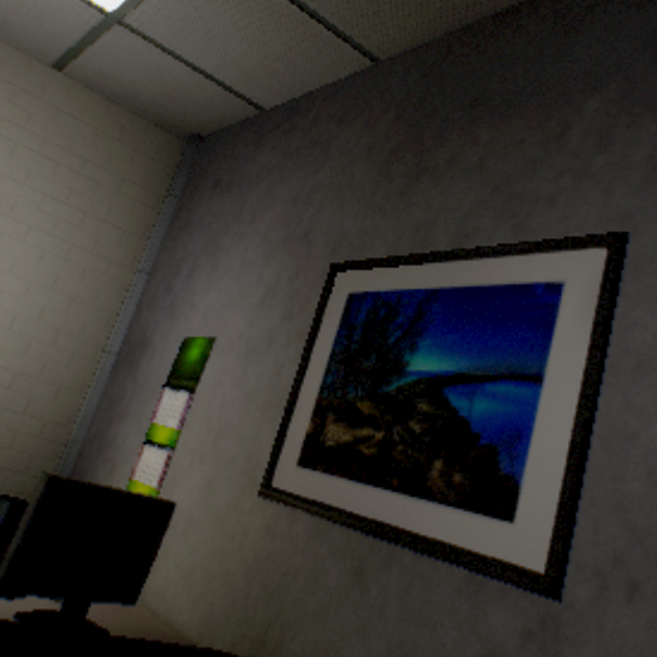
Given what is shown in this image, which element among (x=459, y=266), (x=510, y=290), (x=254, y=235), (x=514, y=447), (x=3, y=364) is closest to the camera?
(x=514, y=447)

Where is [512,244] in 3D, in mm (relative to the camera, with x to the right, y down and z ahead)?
(544, -252, 2202)

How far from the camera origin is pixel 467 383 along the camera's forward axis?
7.18 feet

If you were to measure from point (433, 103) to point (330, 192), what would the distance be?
2.01 feet

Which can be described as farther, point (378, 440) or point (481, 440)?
point (378, 440)

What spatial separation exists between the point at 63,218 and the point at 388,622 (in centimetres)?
327

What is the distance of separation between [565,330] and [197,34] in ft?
8.07

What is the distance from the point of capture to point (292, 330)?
306cm

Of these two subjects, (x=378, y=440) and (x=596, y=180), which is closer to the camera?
(x=596, y=180)

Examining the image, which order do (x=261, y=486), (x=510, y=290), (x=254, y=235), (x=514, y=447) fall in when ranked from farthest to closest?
(x=254, y=235) > (x=261, y=486) > (x=510, y=290) > (x=514, y=447)

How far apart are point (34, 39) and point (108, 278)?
4.64ft

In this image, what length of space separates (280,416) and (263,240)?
989 mm

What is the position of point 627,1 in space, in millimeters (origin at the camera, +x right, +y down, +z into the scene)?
(920, -1009, 2203)

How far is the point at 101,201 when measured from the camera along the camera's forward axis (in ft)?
15.2

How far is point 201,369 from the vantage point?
3.55 meters

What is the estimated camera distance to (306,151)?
11.6 ft

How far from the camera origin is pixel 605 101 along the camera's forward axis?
2.14 metres

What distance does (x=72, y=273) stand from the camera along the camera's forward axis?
4.57m

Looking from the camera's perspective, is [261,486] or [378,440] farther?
[261,486]

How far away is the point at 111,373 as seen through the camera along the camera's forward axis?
14.6ft

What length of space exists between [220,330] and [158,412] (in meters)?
0.51

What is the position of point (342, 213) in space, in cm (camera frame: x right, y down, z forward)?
(6, -48, 308)

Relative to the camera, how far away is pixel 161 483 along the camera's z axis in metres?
3.43
